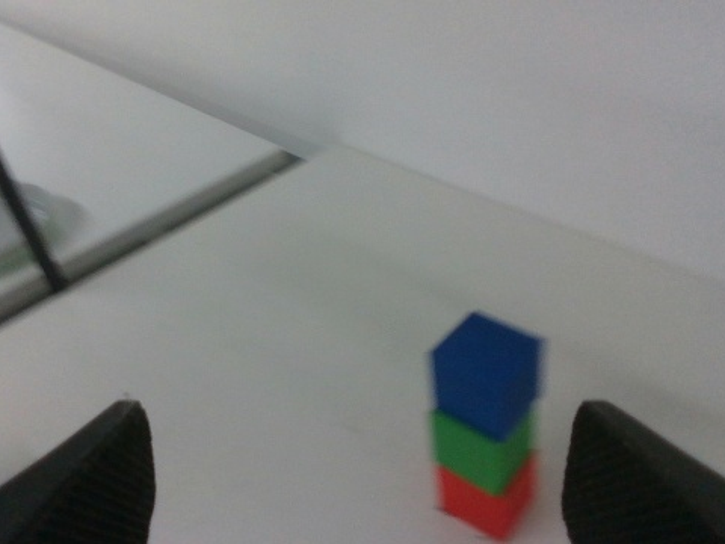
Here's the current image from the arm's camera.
Q1. Depth-wise, the spot at pixel (x=43, y=86) or the spot at pixel (x=582, y=286): which comes first?
A1. the spot at pixel (x=582, y=286)

Q2. The spot at pixel (x=529, y=168) and the spot at pixel (x=582, y=286): distance?
A2. approx. 149 mm

Q3. What's the z-distance of the spot at pixel (x=529, y=168) from the camera?
A3. approx. 766 mm

Q4. How far back from the lens is the spot at pixel (x=721, y=432)?
A4. approx. 547 mm

Q5. Which is nearest the camera out of the spot at pixel (x=589, y=65) and the spot at pixel (x=68, y=23)?
A5. the spot at pixel (x=589, y=65)

Q6. Looking at this photo, what's the depth of the spot at pixel (x=222, y=233)?
A6. approx. 810 mm

Q7. How long would a straight line from the spot at pixel (x=222, y=233) to the spot at pixel (x=43, y=86) be?
A7. approx. 642 mm

